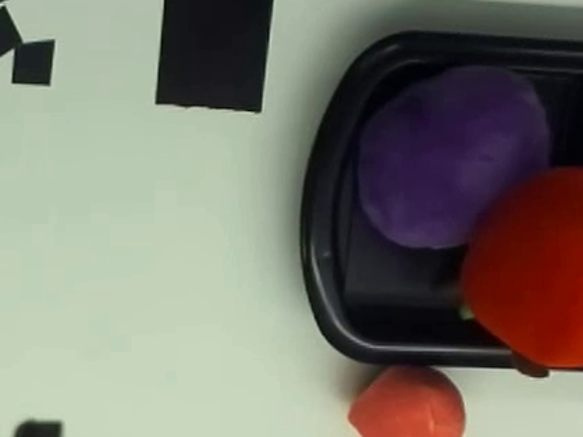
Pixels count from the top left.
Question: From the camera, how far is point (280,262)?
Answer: Estimated at 20.1 inches.

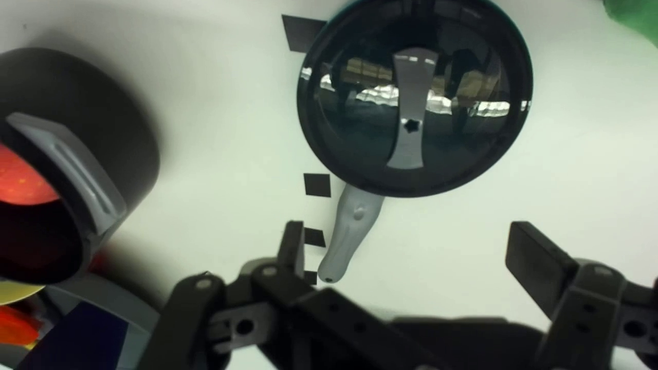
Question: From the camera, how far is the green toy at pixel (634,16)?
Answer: Estimated at 6.0 inches.

